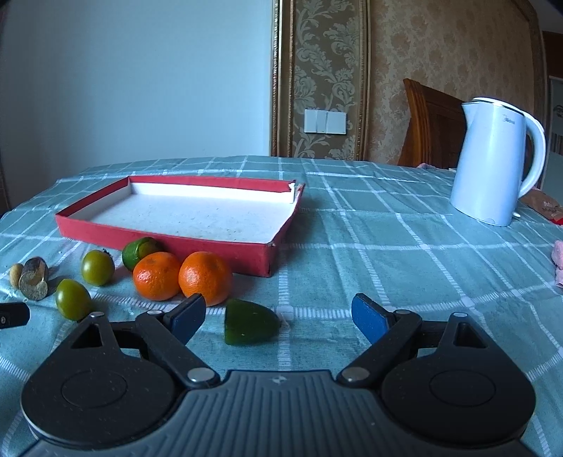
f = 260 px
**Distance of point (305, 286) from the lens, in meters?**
0.231 m.

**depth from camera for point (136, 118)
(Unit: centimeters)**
80.8 cm.

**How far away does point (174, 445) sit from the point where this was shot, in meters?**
0.033 m.

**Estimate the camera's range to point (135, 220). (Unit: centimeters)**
33.7 cm.

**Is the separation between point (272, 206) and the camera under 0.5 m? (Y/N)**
Y.

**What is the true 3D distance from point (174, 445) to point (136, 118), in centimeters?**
103.9 cm.

